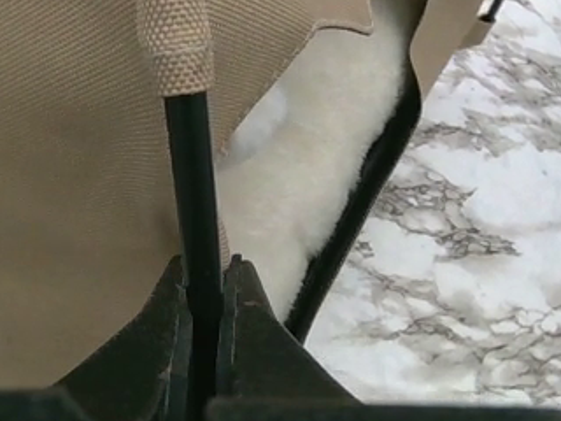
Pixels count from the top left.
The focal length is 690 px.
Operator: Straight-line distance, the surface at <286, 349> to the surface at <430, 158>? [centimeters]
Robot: around 45.5 centimeters
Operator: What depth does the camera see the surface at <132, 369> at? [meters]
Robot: around 0.086 meters
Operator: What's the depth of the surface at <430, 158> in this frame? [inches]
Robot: around 20.9 inches
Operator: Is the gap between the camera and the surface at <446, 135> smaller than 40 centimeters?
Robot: nope
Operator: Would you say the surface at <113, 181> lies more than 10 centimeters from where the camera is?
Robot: yep
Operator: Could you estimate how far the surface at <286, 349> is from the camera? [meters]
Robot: around 0.095 meters
